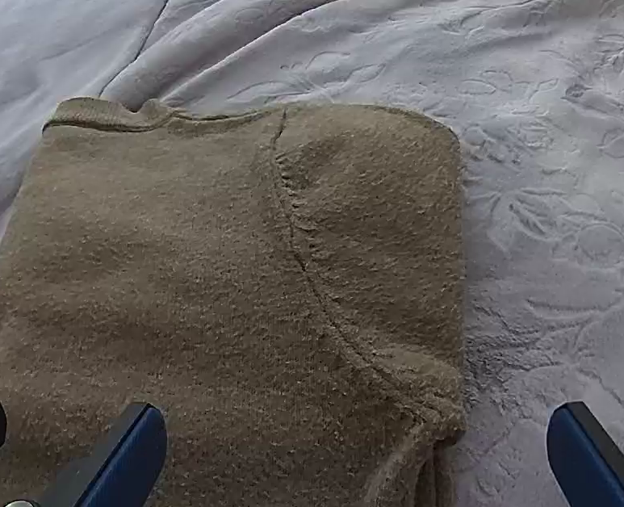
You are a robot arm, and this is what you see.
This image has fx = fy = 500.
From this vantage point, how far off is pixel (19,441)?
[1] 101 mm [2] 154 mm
[2] 154 mm
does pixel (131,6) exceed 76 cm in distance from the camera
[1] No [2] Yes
[1] No
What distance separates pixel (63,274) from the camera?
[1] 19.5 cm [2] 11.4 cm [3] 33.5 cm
[1] 19.5 cm
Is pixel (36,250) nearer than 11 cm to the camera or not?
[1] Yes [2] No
[2] No
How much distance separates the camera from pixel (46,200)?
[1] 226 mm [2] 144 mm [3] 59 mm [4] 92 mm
[1] 226 mm
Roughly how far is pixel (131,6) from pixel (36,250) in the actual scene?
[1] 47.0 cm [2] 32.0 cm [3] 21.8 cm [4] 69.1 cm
[2] 32.0 cm
